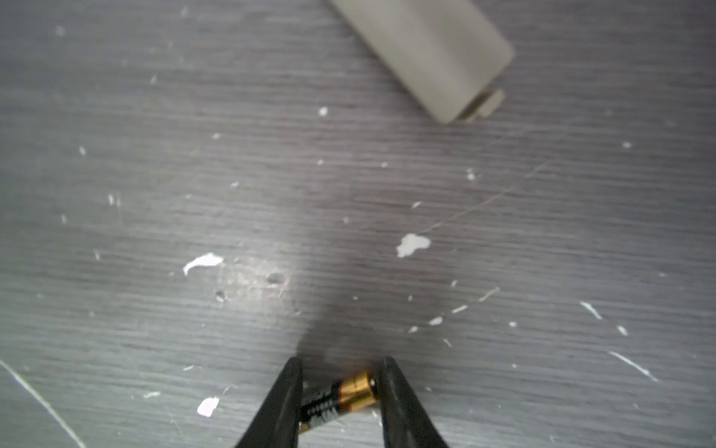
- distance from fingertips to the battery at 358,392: 1.0 centimeters
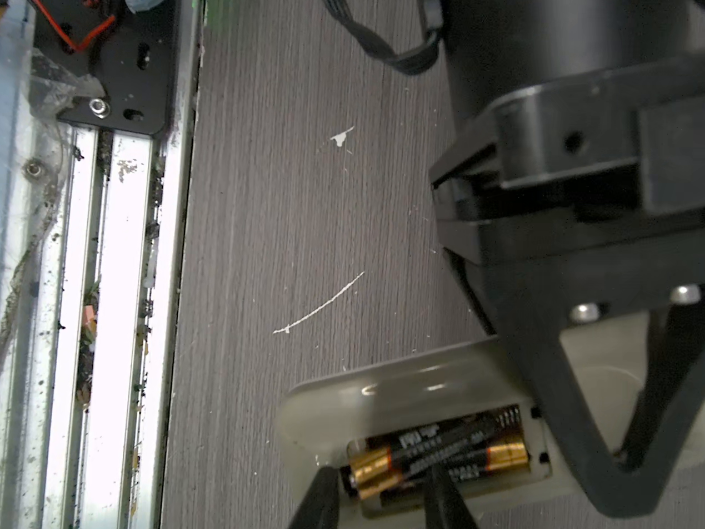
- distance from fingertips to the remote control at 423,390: 2.5 centimeters
